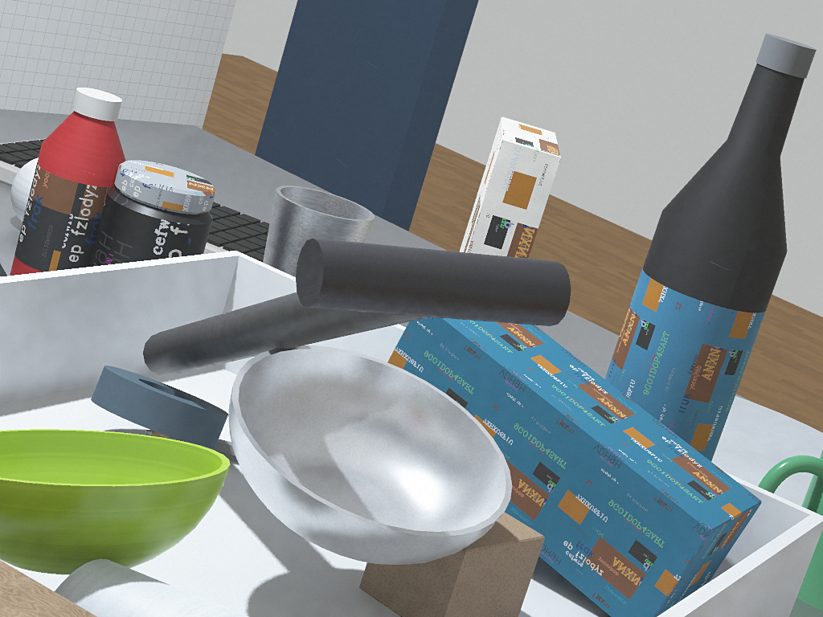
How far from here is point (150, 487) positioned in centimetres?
66.7

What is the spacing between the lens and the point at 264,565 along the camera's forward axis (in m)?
0.87

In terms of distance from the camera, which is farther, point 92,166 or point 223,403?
point 92,166

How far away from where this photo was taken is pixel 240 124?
5.82m

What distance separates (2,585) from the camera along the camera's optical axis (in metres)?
0.61

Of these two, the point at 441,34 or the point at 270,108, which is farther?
the point at 270,108

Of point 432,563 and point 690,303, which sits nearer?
point 432,563

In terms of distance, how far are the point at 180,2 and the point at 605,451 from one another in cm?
98.9

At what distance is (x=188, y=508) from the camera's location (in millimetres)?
687

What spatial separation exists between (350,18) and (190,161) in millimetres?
1765

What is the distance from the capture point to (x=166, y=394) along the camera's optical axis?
3.028 feet

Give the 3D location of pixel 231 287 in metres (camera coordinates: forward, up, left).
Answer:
(1.119, 0.013, 0.113)

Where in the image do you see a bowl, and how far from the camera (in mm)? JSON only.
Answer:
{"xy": [100, 512], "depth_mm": 662}

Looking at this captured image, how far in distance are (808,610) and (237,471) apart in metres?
0.34

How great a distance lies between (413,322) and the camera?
3.160 ft

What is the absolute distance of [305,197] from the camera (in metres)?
1.20

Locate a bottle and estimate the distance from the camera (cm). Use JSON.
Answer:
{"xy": [71, 186], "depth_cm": 115.3}

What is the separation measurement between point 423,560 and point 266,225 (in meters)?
0.70

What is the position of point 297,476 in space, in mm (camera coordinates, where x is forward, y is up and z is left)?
(840, -79, 53)
